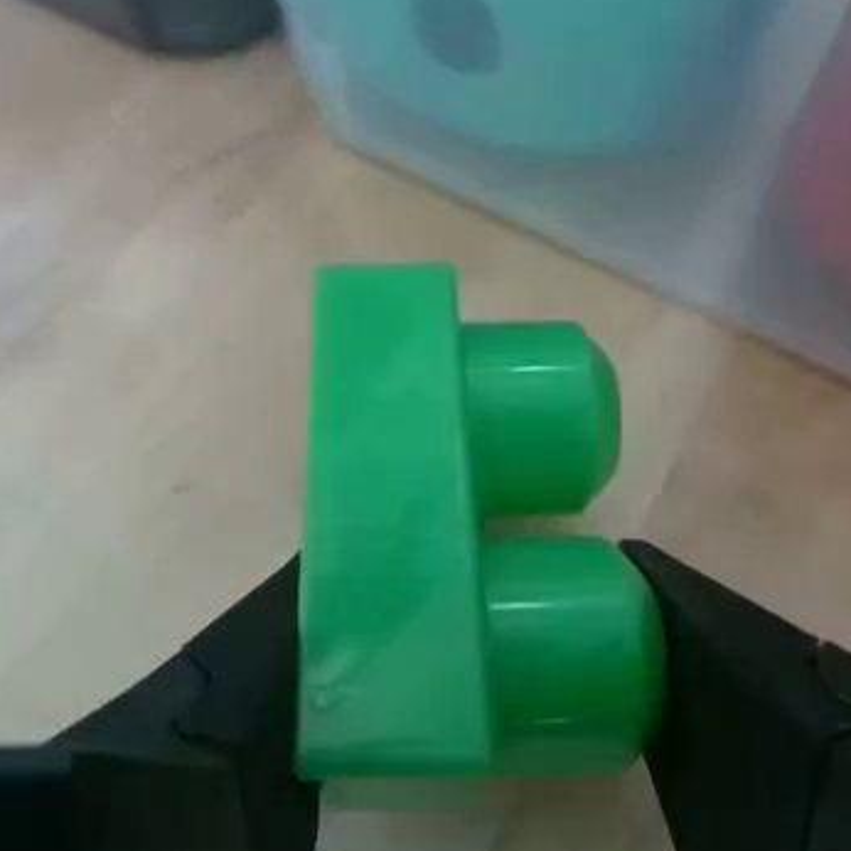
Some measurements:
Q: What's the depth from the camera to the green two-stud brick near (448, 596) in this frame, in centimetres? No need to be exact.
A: 8 cm
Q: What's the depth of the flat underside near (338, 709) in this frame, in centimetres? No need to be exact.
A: 7 cm
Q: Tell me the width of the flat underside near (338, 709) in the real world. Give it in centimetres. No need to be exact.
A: 2 cm
